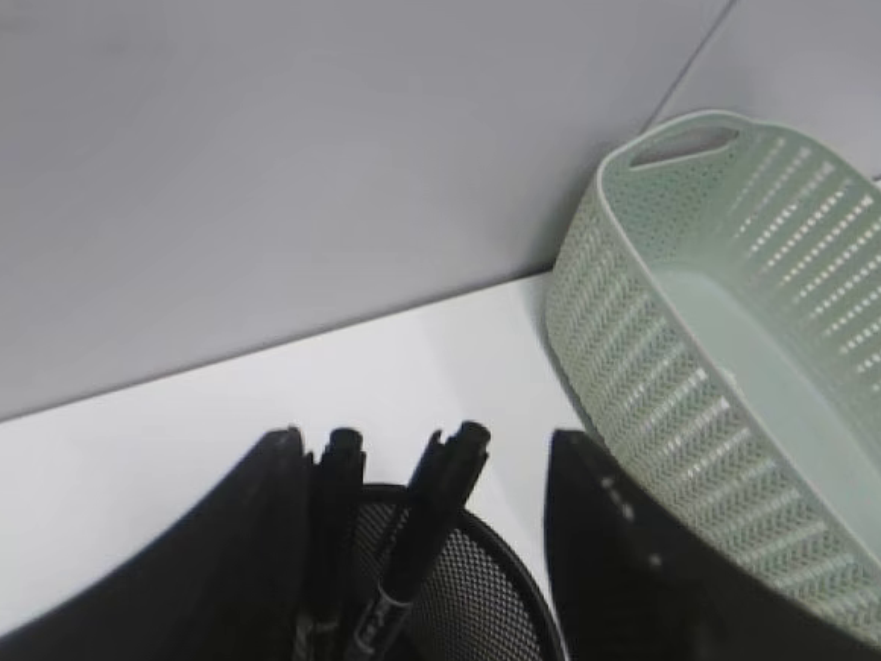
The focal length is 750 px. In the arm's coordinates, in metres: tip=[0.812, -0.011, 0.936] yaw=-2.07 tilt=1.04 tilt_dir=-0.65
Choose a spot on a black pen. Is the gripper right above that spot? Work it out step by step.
Black pen: at (447, 473)
Spot straight below the gripper: (340, 597)
Offset right in the picture ≈ 0.017 m
Offset up in the picture ≈ 0.019 m
Picture right, in the arm's axes = (cos(yaw), sin(yaw)) = (cos(-2.07), sin(-2.07)) = (-0.479, -0.878)
Picture up, in the arm's axes = (-sin(yaw), cos(yaw)) = (0.878, -0.479)
Move = offset right * picture right + offset up * picture up = 0.017 * (-0.479, -0.878) + 0.019 * (0.878, -0.479) = (0.009, -0.024) m
New position = tip + move = (0.812, -0.011) + (0.009, -0.024) = (0.821, -0.035) m
Length of the move = sqrt(0.009^2 + (-0.024)^2) = 0.026 m
Lined up (within 0.02 m)? 0.026 >= 0.02, so no
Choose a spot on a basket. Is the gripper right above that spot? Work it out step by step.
Basket: at (720, 298)
Spot straight below the gripper: (340, 597)
Offset right in the picture ≈ 0.207 m
Offset up in the picture ≈ 0.187 m
Picture right, in the arm's axes = (cos(yaw), sin(yaw)) = (cos(-2.07), sin(-2.07)) = (-0.479, -0.878)
Picture up, in the arm's axes = (-sin(yaw), cos(yaw)) = (0.878, -0.479)
Move = offset right * picture right + offset up * picture up = 0.207 * (-0.479, -0.878) + 0.187 * (0.878, -0.479) = (0.065, -0.271) m
New position = tip + move = (0.812, -0.011) + (0.065, -0.271) = (0.877, -0.282) m
Length of the move = sqrt(0.065^2 + (-0.271)^2) = 0.279 m
Lined up (within 0.02 m)? 0.279 >= 0.02, so no
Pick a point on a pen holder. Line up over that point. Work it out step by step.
Pen holder: at (480, 620)
Spot straight below the gripper: (340, 597)
Offset right in the picture ≈ 0.035 m
Offset up in the picture ≈ -0.003 m
Picture right, in the arm's axes = (cos(yaw), sin(yaw)) = (cos(-2.07), sin(-2.07)) = (-0.479, -0.878)
Picture up, in the arm's axes = (-sin(yaw), cos(yaw)) = (0.878, -0.479)
Move = offset right * picture right + offset up * picture up = 0.035 * (-0.479, -0.878) + (-0.003) * (0.878, -0.479) = (-0.019, -0.029) m
New position = tip + move = (0.812, -0.011) + (-0.019, -0.029) = (0.793, -0.040) m
Length of the move = sqrt((-0.019)^2 + (-0.029)^2) = 0.035 m
Lined up before the move (within 0.02 m)? 0.035 >= 0.02, so no
